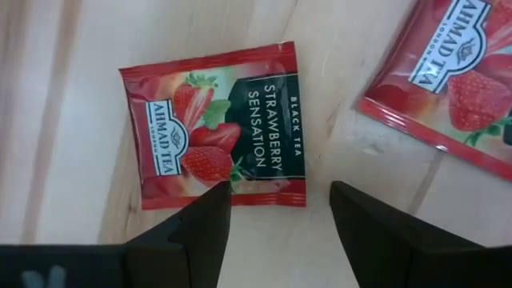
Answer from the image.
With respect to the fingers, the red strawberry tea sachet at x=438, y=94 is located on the right.
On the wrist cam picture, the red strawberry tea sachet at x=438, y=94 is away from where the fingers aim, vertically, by 1.6 inches up.
